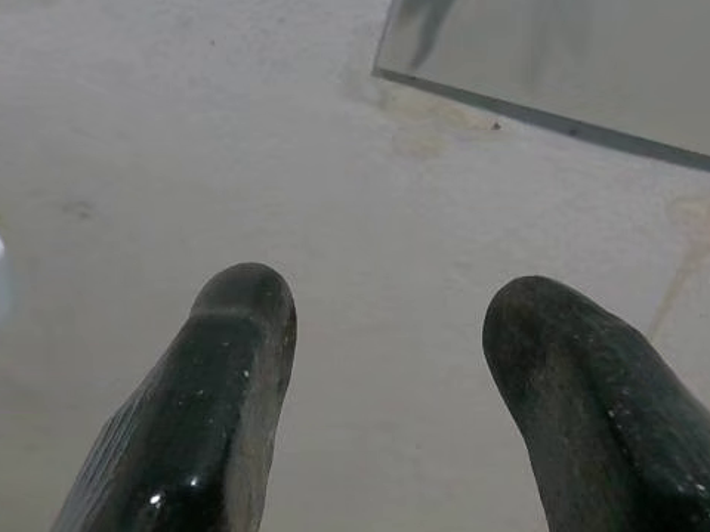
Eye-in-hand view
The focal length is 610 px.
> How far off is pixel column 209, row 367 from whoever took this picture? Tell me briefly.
The camera is separated from pixel column 209, row 367 by 0.068 m.
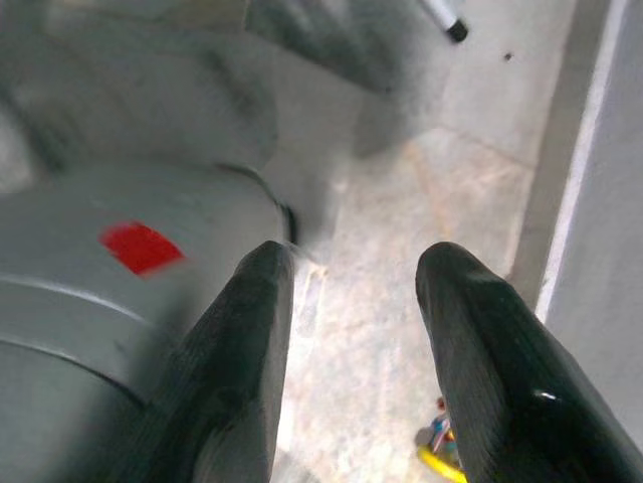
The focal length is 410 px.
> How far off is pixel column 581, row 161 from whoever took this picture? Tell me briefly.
The camera is separated from pixel column 581, row 161 by 0.531 m.
